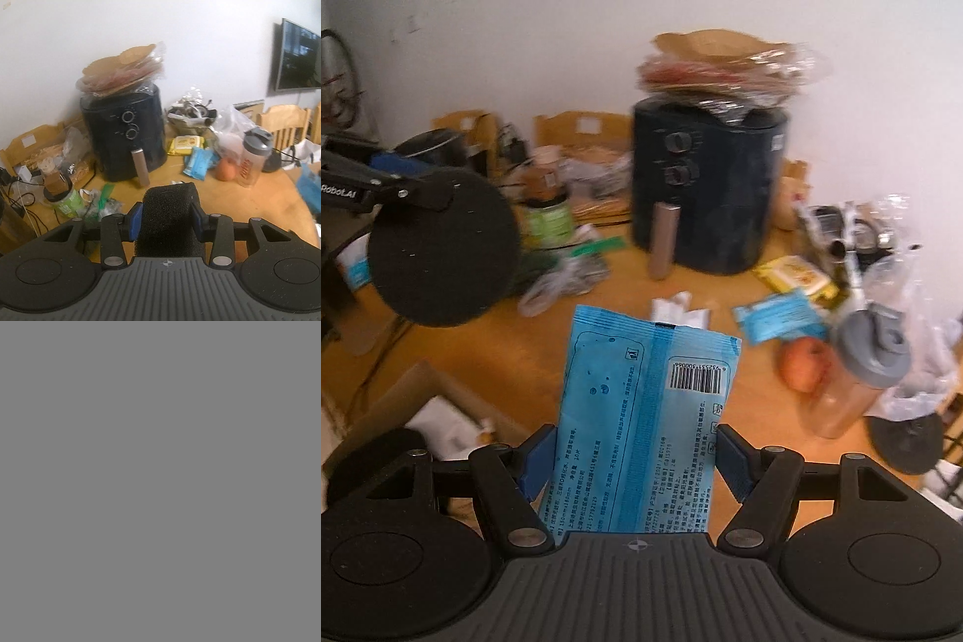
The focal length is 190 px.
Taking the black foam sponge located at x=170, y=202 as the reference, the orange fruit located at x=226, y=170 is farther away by 0.414 metres.
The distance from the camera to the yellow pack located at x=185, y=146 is 0.674 metres.
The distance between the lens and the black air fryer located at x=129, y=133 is 0.495 metres.
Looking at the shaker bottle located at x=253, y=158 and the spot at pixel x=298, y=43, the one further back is the spot at pixel x=298, y=43.
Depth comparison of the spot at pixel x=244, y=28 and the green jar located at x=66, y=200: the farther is the spot at pixel x=244, y=28.
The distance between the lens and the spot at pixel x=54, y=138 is 0.735 metres.
